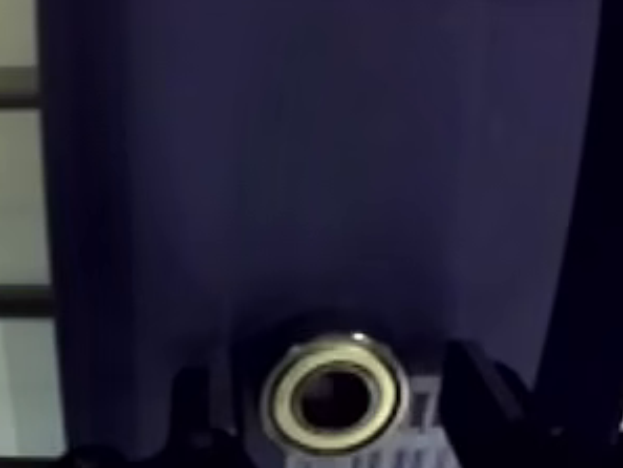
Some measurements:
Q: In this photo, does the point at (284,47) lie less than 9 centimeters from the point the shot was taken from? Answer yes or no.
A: no
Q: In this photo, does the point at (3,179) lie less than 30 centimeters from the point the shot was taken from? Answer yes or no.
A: yes
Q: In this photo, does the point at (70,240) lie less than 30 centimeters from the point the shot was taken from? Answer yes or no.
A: yes
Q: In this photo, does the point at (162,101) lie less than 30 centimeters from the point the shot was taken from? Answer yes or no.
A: yes
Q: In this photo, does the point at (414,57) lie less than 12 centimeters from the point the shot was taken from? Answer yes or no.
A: no
